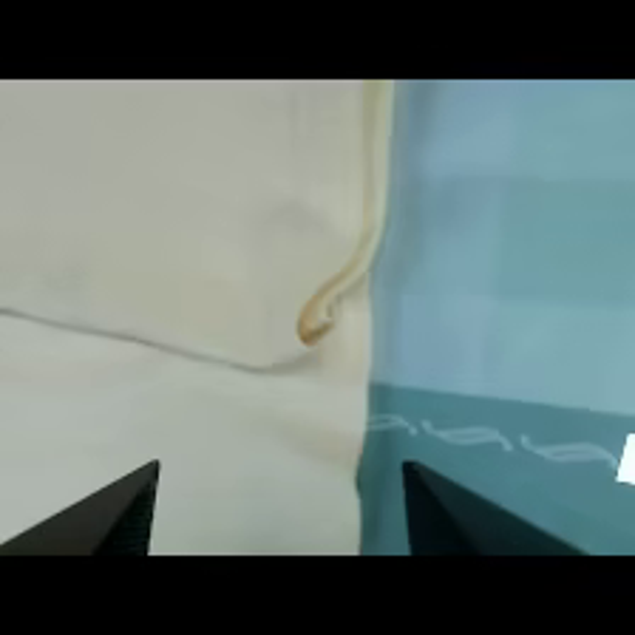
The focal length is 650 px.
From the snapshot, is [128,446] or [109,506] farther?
[128,446]

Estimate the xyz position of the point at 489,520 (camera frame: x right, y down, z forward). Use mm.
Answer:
(49, 39, 150)

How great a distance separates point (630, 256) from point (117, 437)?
257 millimetres

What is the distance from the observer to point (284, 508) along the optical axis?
0.323 m

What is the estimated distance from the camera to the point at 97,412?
13.66 inches

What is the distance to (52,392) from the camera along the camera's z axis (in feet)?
1.155

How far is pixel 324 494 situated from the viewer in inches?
12.16

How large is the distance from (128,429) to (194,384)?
0.057 meters

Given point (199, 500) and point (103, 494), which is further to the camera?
point (199, 500)

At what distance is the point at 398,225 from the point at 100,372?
0.579 feet

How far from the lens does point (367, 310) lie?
0.248m

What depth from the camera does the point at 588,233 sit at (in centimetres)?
20.5

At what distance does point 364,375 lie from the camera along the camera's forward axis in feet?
0.869

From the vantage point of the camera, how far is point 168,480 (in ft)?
1.140

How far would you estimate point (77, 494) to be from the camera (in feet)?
1.285

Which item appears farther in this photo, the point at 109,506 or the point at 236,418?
the point at 236,418

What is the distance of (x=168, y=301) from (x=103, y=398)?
8.4cm

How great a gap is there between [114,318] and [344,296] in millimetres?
116

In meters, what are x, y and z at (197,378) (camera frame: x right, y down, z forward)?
(-0.037, 0.012, 0.308)

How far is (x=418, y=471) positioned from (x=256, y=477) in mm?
147

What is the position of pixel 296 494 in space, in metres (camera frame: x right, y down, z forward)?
(0.010, 0.069, 0.316)
